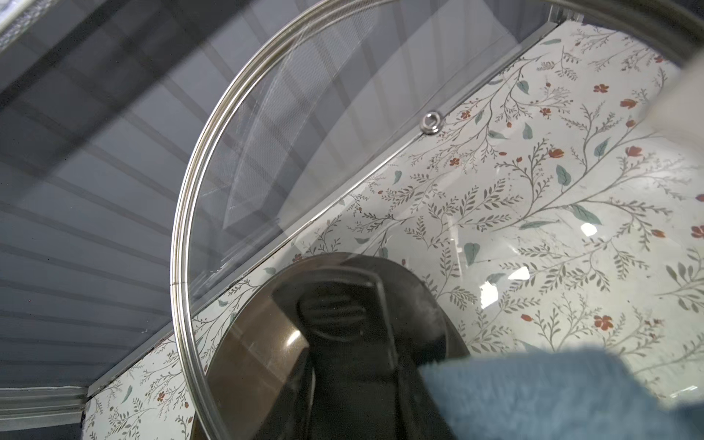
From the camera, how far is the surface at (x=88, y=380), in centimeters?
Roughly 51.8 centimeters
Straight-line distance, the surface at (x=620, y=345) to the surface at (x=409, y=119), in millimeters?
Roughly 396 millimeters
